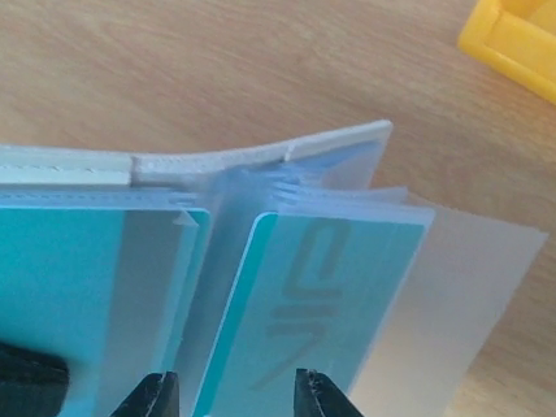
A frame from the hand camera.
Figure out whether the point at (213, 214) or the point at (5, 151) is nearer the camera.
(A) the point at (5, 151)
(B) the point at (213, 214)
A
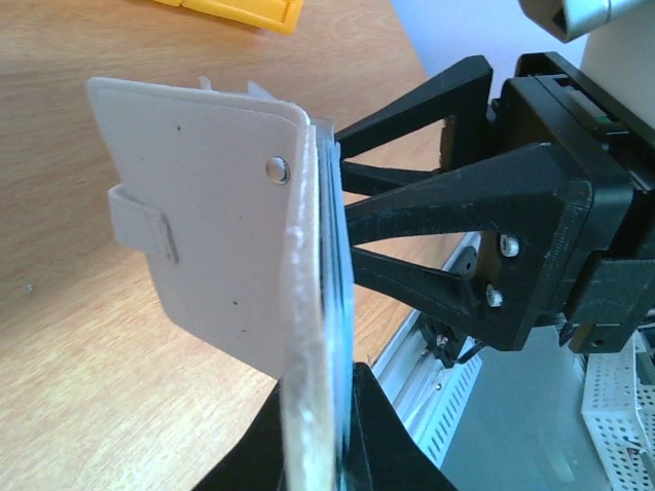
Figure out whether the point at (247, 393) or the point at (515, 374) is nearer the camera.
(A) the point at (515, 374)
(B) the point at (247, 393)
B
